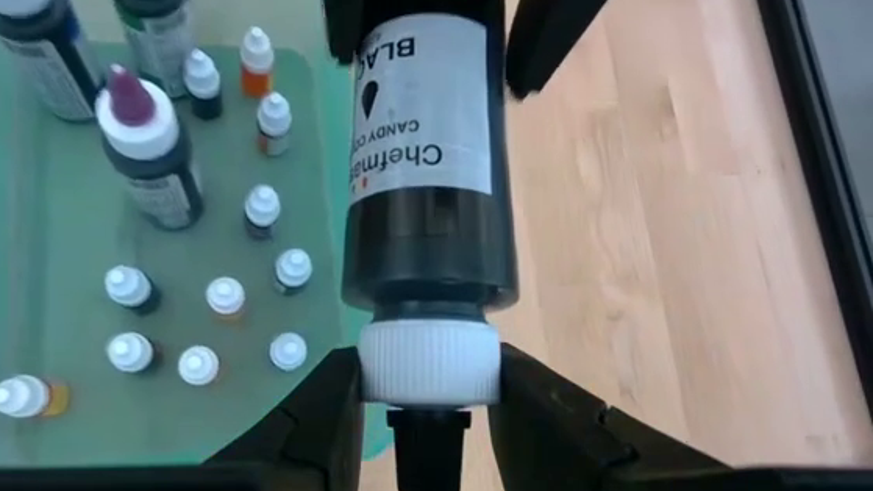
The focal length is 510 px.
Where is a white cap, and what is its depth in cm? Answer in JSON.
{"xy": [21, 396], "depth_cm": 20.5}
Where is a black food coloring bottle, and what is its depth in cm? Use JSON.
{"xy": [32, 17], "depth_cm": 20.7}
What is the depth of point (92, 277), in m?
0.26
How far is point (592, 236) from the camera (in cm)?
33.6
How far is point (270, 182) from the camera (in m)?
0.30
